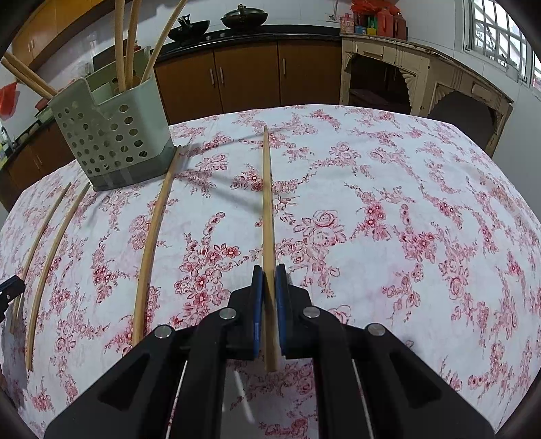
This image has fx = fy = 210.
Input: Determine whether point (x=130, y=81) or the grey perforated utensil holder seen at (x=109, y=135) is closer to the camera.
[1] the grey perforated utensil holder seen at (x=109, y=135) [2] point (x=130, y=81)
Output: [2] point (x=130, y=81)
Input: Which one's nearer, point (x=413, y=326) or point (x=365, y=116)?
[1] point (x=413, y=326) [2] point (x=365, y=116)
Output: [1] point (x=413, y=326)
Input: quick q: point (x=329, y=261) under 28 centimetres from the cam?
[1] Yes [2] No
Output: [1] Yes
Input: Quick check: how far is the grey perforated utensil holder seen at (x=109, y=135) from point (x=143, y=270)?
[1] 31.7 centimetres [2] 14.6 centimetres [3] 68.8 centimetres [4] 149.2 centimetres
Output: [2] 14.6 centimetres
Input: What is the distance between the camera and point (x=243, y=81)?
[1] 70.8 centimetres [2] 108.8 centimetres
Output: [2] 108.8 centimetres
